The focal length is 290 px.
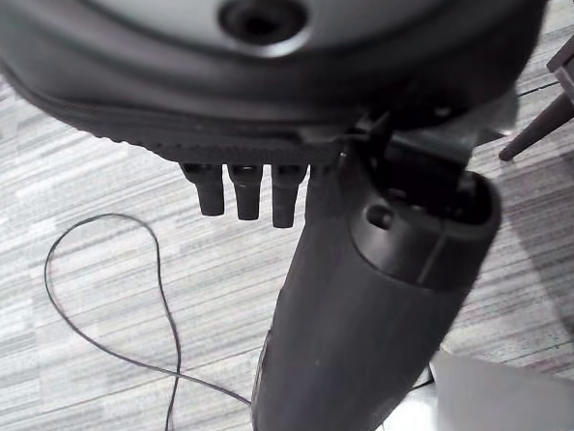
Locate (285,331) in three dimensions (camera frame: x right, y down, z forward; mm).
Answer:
(-1, 44, 109)

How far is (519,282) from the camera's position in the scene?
0.542m

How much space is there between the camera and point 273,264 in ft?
2.044

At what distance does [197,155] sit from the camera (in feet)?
0.277

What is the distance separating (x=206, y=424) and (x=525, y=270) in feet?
2.243

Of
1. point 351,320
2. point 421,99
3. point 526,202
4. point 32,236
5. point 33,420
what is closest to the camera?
point 421,99

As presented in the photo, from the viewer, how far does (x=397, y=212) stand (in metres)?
0.064

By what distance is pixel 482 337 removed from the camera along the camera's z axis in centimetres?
53.0

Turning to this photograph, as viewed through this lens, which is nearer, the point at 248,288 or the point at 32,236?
the point at 248,288

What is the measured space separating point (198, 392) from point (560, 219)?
0.787 m

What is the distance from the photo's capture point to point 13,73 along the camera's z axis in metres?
0.055

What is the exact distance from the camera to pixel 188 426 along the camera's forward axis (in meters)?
0.575

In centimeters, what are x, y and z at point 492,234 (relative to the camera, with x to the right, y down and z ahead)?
(4.5, 0.4, 6.4)

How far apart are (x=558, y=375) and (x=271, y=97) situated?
2.354 ft

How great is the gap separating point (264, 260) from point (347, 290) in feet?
1.843

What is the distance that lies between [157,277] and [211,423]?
0.322m

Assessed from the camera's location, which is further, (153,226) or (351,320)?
(153,226)

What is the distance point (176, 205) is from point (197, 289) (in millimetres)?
208

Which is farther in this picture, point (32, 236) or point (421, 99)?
point (32, 236)

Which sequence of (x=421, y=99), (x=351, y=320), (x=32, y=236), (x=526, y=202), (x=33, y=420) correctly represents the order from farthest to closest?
(x=32, y=236) → (x=33, y=420) → (x=526, y=202) → (x=351, y=320) → (x=421, y=99)

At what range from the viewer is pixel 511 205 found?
0.575 meters

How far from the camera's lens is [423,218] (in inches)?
2.45

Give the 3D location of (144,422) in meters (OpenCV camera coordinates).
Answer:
(-0.298, 0.433, 0.591)
